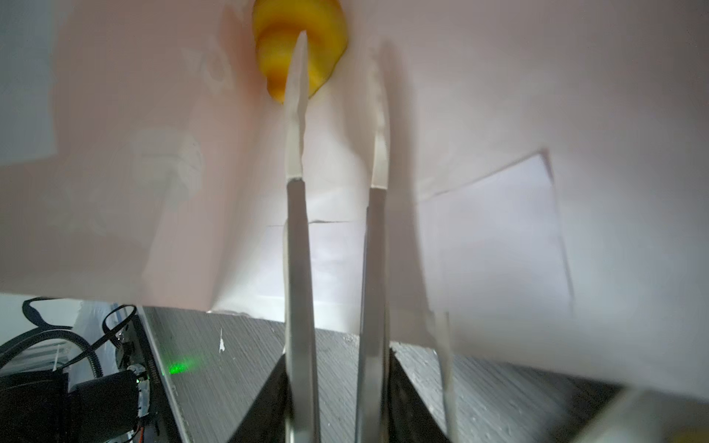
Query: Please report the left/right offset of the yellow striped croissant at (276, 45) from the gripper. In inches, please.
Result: left by 1.3
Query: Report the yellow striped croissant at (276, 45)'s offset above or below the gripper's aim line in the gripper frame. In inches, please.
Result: up by 4.3
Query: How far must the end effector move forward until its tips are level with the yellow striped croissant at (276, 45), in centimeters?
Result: 10.6
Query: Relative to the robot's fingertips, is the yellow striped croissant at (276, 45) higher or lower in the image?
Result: higher
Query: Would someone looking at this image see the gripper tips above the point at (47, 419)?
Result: yes
